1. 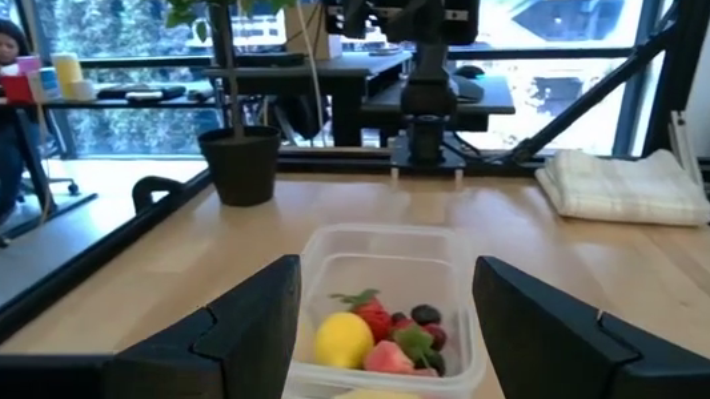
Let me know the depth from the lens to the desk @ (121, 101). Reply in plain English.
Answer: Estimated at 1.64m.
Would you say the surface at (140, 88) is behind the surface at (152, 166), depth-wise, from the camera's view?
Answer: No.
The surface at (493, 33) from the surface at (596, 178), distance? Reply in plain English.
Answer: Estimated: 2.64m.
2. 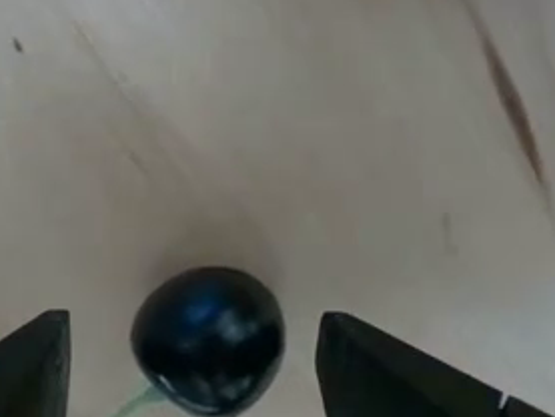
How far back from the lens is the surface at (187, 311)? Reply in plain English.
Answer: Approximately 0.11m.
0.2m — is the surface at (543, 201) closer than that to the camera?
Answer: Yes.
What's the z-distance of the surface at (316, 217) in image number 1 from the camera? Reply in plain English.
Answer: Its depth is about 0.58m.
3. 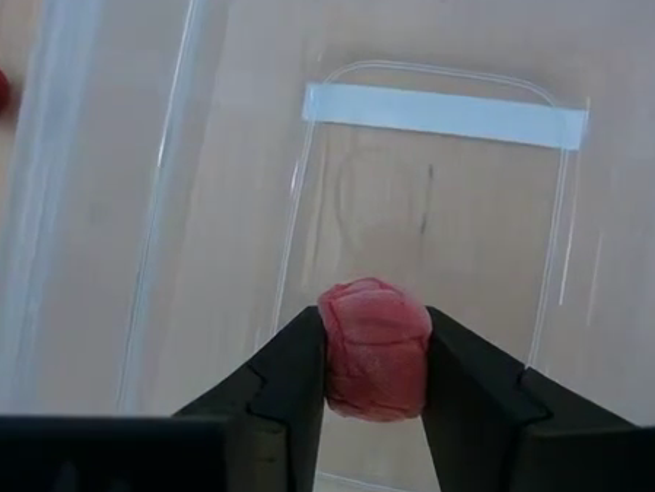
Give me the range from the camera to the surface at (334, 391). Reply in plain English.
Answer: Roughly 0.09m from the viewpoint.
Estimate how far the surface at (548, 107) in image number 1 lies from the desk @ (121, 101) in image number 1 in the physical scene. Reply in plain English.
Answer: Looks like 2.59m.
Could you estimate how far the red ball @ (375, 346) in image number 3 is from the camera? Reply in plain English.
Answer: Somewhere near 0.09m.
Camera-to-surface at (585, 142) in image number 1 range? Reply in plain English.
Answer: 2.87m, roughly.
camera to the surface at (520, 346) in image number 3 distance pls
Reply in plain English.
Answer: Estimated at 0.14m.
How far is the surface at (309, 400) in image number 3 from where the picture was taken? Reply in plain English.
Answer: 0.08m, roughly.
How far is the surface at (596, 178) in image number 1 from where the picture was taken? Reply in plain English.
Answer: The depth is 0.57m.
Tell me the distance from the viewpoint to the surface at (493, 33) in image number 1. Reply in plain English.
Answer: The surface at (493, 33) in image number 1 sits about 2.90m away.
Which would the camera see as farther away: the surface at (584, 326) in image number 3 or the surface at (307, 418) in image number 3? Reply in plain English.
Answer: The surface at (584, 326) in image number 3, by depth.
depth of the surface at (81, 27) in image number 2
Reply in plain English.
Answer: I'd say 0.11m.
